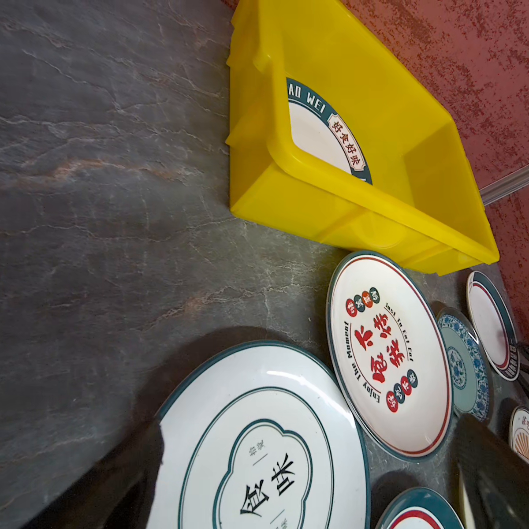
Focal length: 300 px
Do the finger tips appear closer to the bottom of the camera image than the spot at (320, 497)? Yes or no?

No

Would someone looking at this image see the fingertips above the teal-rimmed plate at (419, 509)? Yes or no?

Yes

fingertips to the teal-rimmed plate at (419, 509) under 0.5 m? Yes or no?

Yes

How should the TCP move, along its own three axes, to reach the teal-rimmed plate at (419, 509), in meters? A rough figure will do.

Right: 0.10 m, down: 0.23 m, forward: 0.09 m

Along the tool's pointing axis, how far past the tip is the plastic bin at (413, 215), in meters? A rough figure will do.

0.20 m

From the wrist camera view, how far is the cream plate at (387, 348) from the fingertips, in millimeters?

253 mm

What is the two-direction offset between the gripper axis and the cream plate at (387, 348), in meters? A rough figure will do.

Right: 0.09 m, down: 0.14 m

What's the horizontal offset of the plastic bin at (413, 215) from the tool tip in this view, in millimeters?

Right: 98 mm

